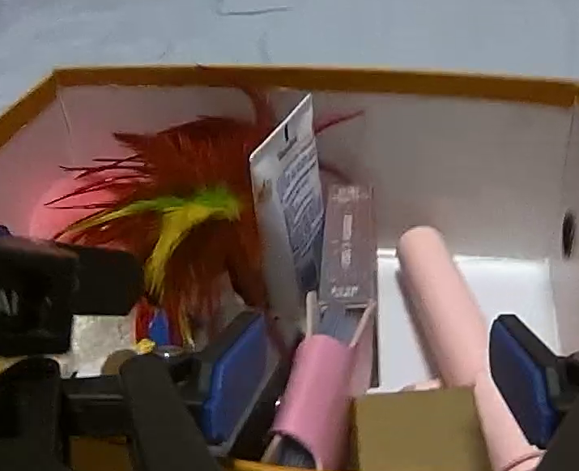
I want to know how far the tube at (448,309) is from the spot at (420,142). Write "can't see it" for anything that's not in the picture. 0.090 metres
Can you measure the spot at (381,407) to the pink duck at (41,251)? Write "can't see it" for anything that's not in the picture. can't see it
